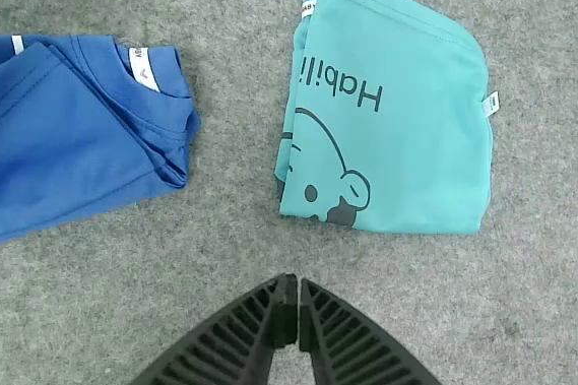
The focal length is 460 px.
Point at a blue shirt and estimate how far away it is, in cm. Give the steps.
Location: (66, 133)
Endpoints: (96, 36), (96, 213)
Size in the image = 213 - 36 = 177 px
True size ≈ 10.3 cm
Distance from the camera = focal length · true size / size in the image = 460 · 10.3 / 177 = 26.8 cm
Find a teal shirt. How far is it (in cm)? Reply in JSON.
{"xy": [390, 122], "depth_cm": 32.4}
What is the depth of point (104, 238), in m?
0.277
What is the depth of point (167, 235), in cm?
28.8
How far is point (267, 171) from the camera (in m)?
0.312
